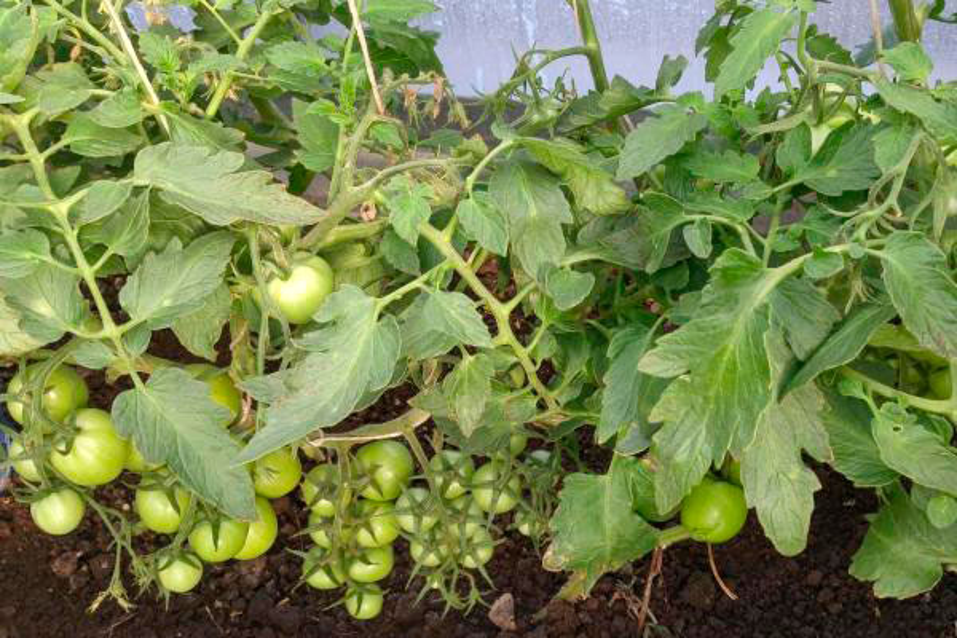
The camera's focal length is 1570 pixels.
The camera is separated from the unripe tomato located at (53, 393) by 110 cm.
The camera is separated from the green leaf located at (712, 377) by 87 cm.
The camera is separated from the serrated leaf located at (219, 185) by 94 cm.
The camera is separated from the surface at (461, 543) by 118 cm.
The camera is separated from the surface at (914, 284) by 86 cm.
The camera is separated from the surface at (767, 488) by 93 cm.
